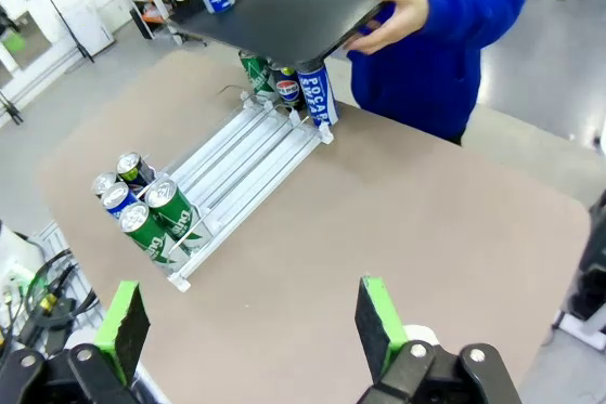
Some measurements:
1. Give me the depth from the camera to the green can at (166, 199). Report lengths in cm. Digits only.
54.2
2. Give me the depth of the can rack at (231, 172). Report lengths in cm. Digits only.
73.4
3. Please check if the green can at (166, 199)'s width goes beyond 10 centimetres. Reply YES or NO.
NO
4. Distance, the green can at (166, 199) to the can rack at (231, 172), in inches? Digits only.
8.3
